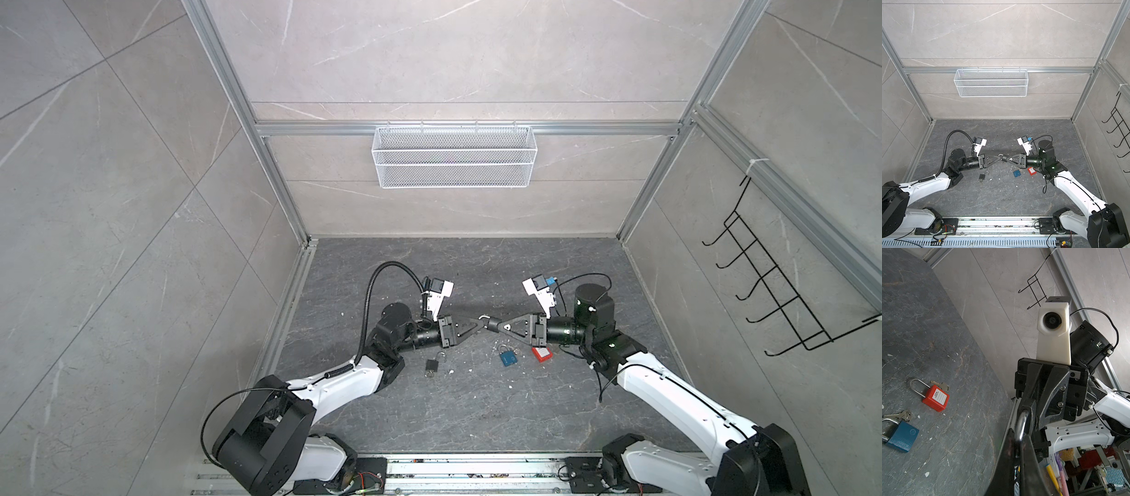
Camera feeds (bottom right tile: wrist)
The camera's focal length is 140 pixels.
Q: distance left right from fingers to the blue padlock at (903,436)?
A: left by 188 mm
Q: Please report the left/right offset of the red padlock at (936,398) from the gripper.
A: left by 179 mm
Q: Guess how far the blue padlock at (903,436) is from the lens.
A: approximately 228 mm
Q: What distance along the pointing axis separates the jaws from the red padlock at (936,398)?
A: approximately 186 mm
